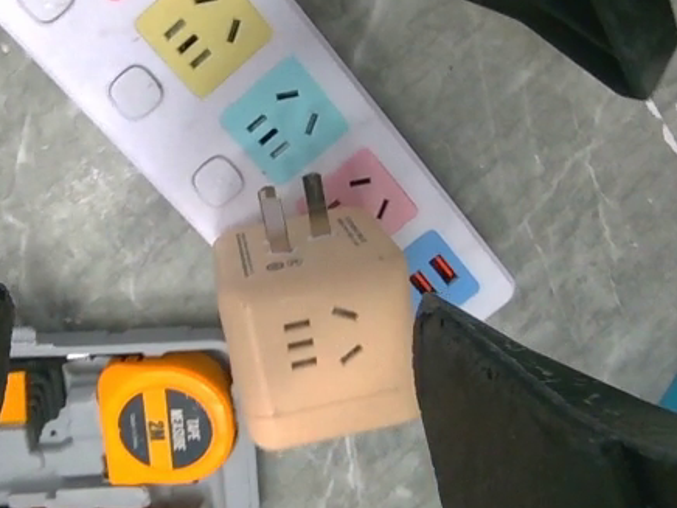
Input: Say the socket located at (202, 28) is blown leftward. Does it drift toward the edge or the middle of the image?
Output: the edge
Input: Treating the picture as a map oriented with south at the top, which is further south: the beige plug or the socket?
Output: the socket
Input: If I stand where the camera is, which way do I move my hand to go from the beige plug to the socket, left or right?
Output: left
